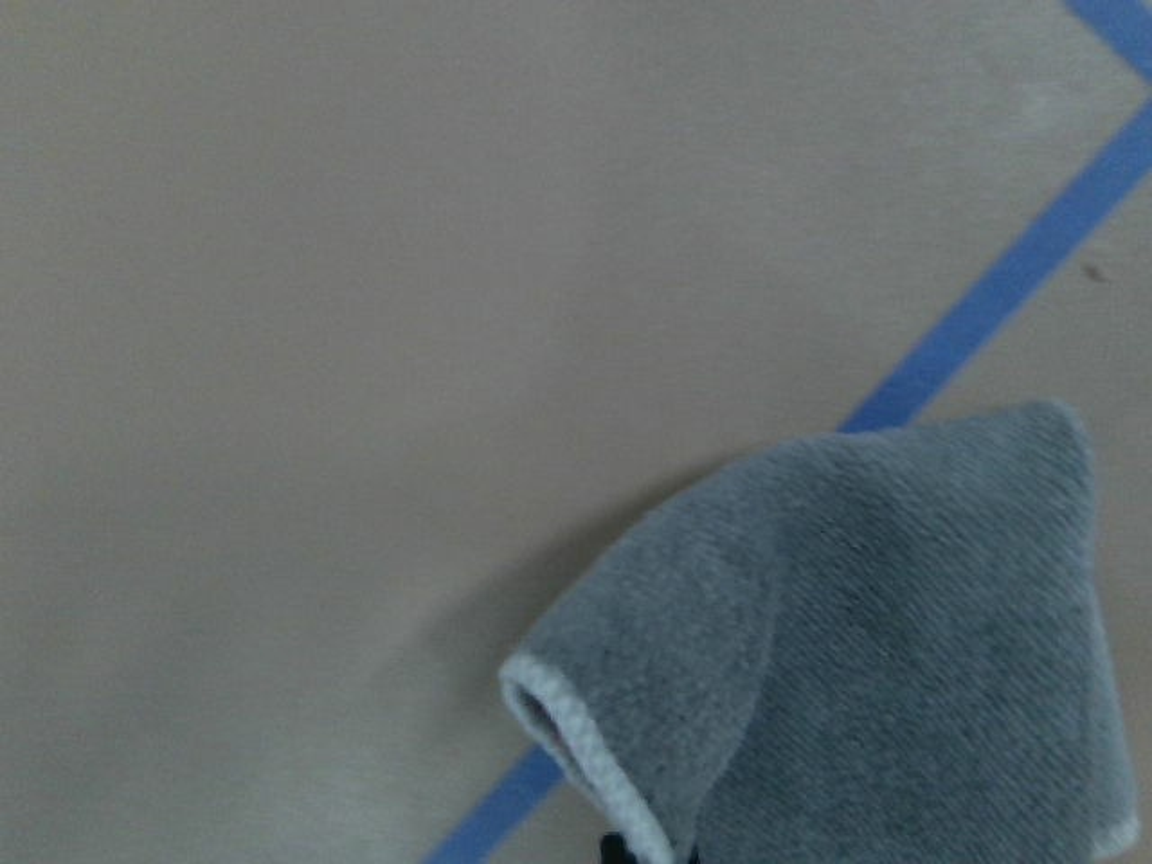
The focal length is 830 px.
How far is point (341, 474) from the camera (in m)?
0.183
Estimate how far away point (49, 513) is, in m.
0.188
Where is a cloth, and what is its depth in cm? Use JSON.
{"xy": [864, 630], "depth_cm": 16.9}
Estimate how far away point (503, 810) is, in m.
0.192
